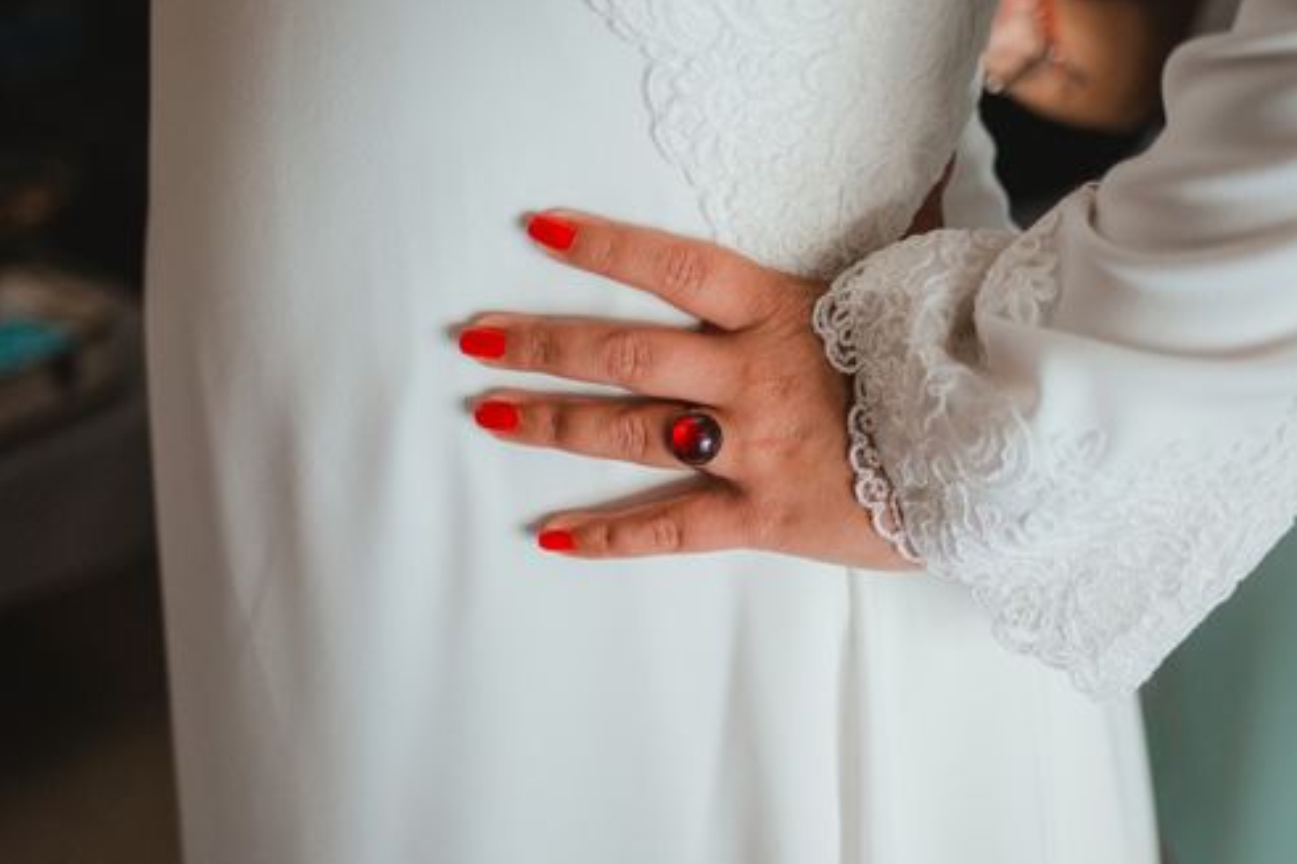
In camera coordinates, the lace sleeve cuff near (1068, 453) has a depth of 782 millimeters.
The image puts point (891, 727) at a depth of 934 millimeters.
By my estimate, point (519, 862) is 949 millimeters from the camera.
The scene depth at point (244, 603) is 929 millimeters.
